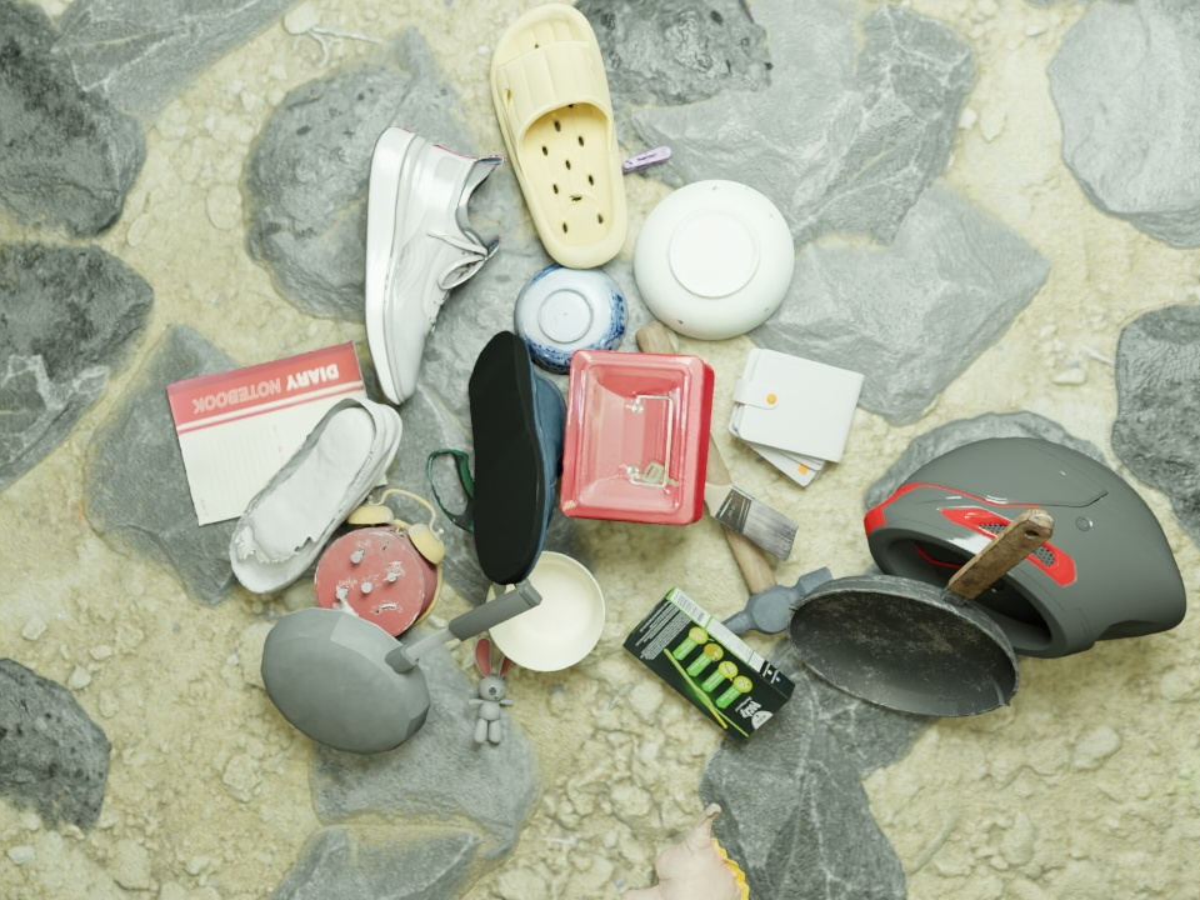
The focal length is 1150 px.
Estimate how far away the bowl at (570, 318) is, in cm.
111.3
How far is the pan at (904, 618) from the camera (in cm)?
96.8
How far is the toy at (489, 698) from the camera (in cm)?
115.3
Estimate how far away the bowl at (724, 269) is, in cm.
107.7
